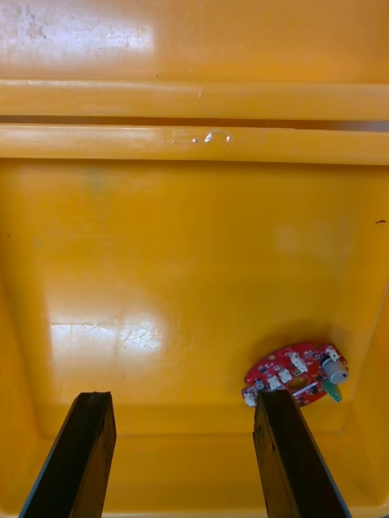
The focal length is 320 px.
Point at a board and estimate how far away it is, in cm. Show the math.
Location: (297, 374)
Edges: (245, 376), (348, 374)
Size in the image = √((348 - 245)² + (376 - 374)²) = 103 px
Physical size ≈ 8.2 cm
Depth = focal length · physical size / size in the image = 320 · 8.2 / 103 = 25.5 cm
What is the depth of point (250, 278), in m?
0.246
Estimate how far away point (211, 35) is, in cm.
18.4
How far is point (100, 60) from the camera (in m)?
0.187
